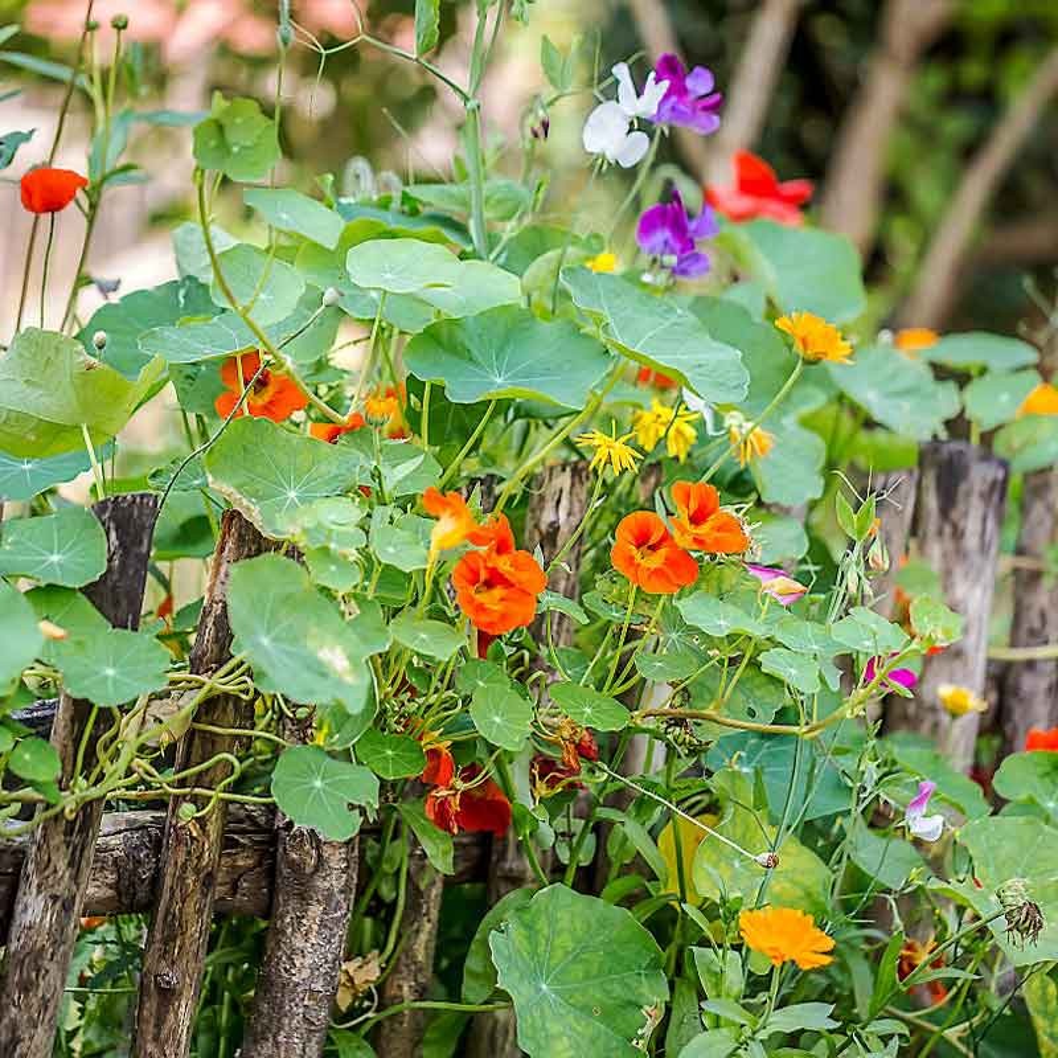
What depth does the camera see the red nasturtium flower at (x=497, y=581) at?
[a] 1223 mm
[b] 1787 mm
[a]
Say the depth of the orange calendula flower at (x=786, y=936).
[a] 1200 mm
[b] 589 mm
[a]
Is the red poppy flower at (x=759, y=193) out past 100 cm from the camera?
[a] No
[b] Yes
[b]
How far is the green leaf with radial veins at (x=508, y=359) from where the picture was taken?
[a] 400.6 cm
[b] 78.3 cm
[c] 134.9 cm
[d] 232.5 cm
[c]
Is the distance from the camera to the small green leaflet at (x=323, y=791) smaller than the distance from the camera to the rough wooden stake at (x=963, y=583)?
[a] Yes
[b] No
[a]
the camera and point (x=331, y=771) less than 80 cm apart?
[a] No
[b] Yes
[a]
